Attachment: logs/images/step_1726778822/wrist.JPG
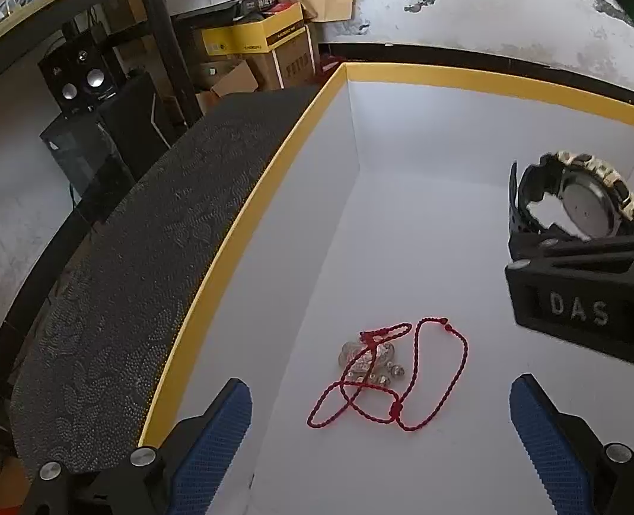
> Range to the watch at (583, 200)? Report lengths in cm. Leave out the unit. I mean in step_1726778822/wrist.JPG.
13.6
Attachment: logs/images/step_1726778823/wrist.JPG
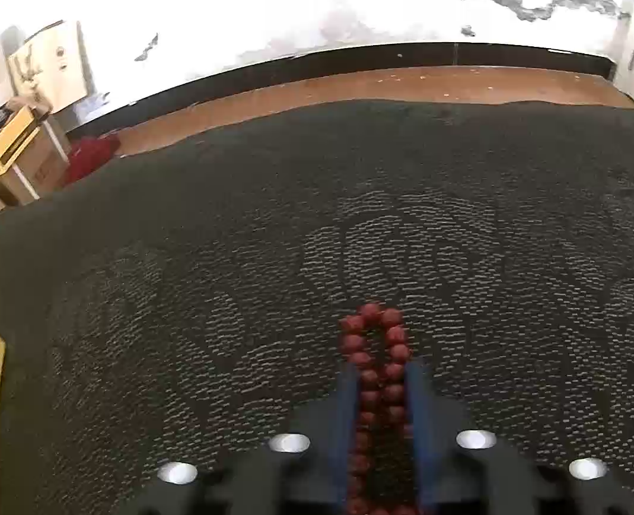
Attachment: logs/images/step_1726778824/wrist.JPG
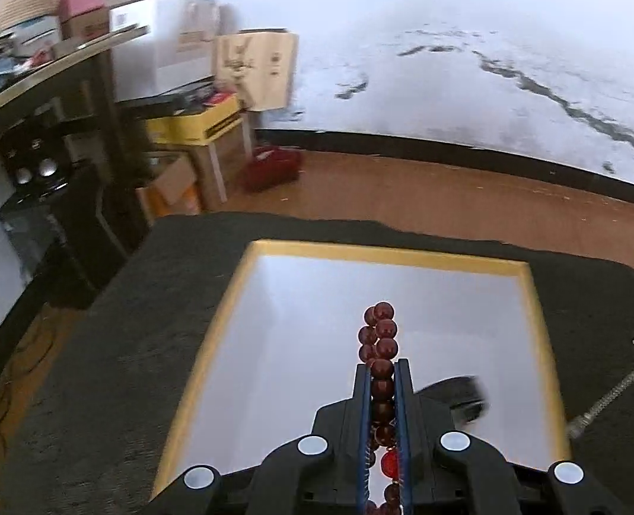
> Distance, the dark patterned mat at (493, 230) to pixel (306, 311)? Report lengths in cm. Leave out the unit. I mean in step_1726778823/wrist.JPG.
9.3
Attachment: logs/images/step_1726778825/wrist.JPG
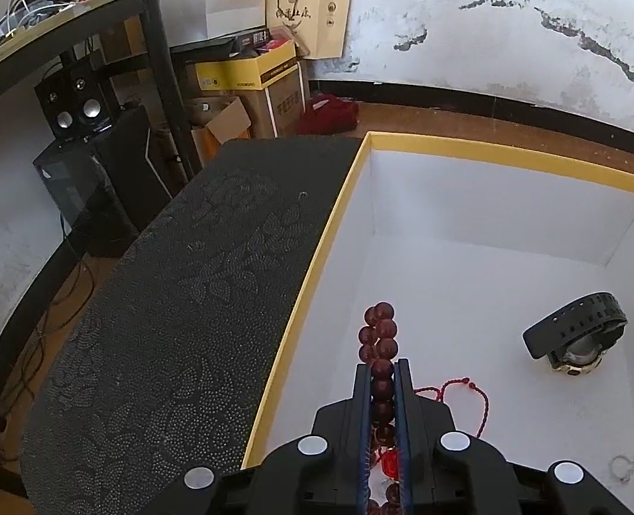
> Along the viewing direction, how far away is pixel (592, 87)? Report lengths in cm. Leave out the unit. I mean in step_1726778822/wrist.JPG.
106.3
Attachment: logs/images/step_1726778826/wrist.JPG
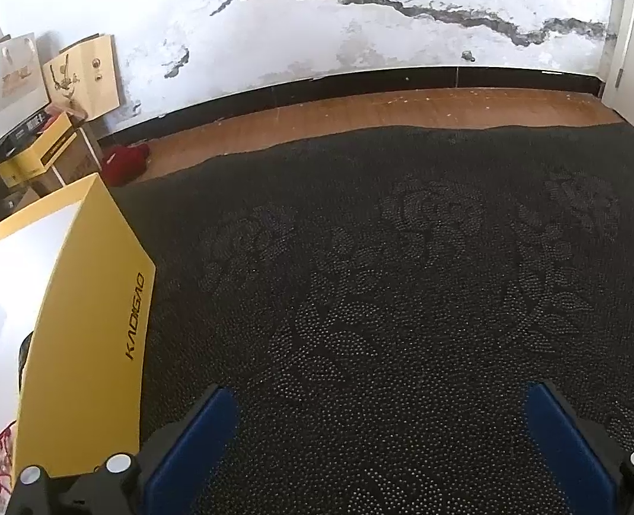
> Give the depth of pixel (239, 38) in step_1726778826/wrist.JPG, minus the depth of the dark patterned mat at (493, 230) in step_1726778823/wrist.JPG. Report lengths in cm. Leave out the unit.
108.2
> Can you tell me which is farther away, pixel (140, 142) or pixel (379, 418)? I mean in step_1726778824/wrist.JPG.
pixel (140, 142)
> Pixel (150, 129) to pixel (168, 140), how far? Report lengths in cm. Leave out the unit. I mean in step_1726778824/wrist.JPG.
9.6
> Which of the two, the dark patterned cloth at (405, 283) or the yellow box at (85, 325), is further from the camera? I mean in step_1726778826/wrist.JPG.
dark patterned cloth
